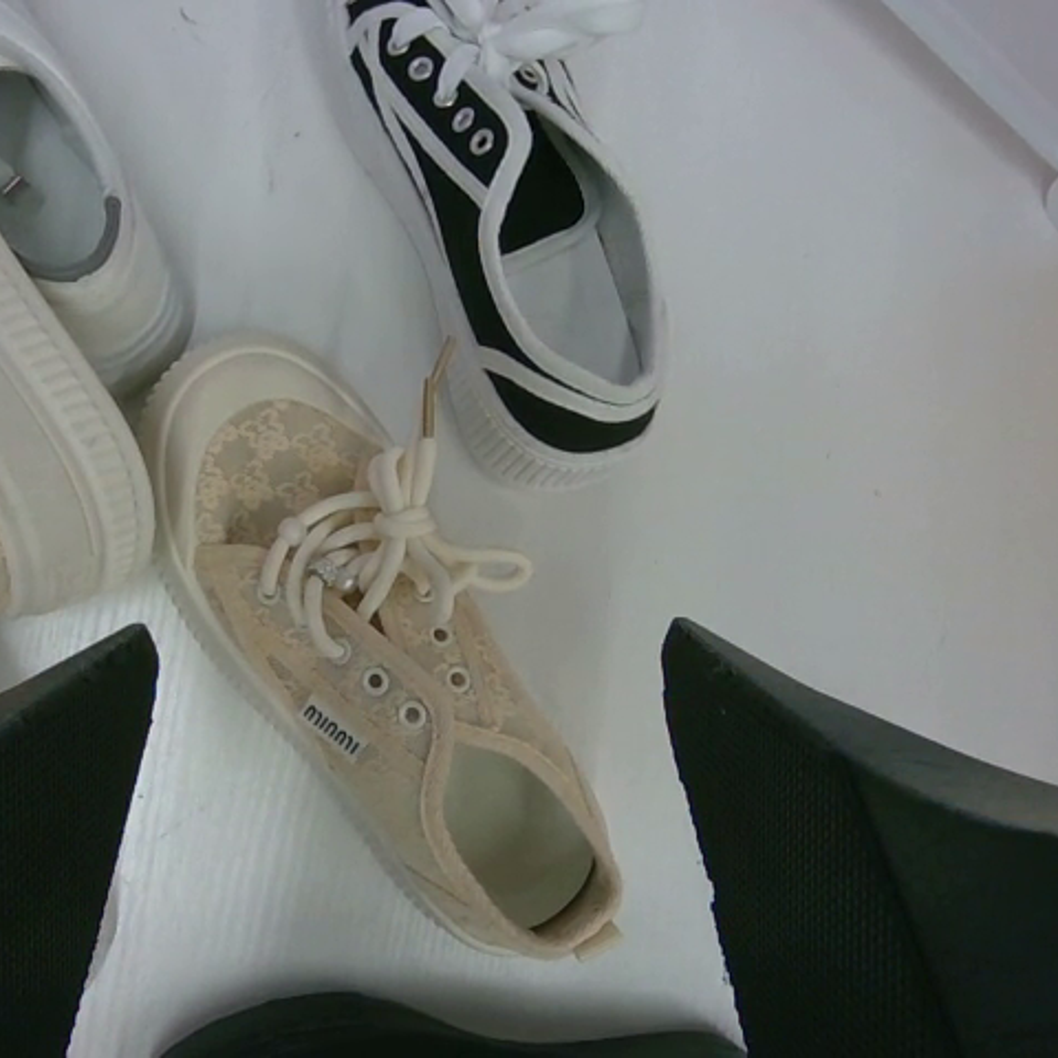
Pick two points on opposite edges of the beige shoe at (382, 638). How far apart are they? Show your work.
Physical size ≈ 22.6 cm
Edges: (222, 343), (555, 955)
Size in pixels = sqrt((555 - 222)^2 + (955 - 343)^2) = 697 px
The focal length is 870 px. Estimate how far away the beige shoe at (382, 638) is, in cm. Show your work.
Distance = focal length * physical size / size in pixels = 870 * 22.6 / 697 = 28.2 cm
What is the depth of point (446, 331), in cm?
34.7
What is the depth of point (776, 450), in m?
0.388
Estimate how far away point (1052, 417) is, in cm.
41.8
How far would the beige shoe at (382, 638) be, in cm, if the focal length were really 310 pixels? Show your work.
Distance = focal length * physical size / size in pixels = 310 * 22.6 / 697 = 10.1 cm
